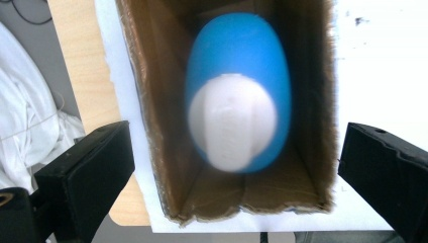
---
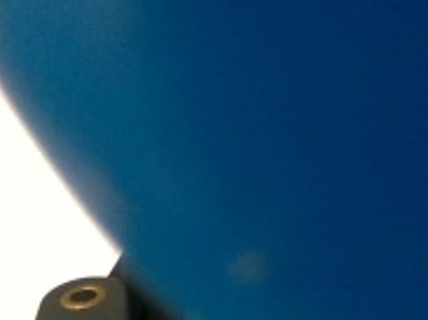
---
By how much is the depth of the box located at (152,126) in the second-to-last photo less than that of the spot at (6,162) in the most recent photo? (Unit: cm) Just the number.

12.5

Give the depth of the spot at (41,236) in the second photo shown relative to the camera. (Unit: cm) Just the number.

22.3

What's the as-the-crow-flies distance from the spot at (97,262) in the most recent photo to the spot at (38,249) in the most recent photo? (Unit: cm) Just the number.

2.6

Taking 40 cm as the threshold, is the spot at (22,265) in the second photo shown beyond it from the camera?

No

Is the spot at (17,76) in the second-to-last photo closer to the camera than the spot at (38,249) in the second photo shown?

No

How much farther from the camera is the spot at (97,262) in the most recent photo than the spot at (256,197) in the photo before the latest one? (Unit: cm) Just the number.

8.1

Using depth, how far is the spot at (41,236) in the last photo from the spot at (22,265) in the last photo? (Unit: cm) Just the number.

1.4

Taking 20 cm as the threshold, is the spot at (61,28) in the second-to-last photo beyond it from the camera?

Yes

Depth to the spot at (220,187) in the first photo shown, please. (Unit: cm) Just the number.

15.4

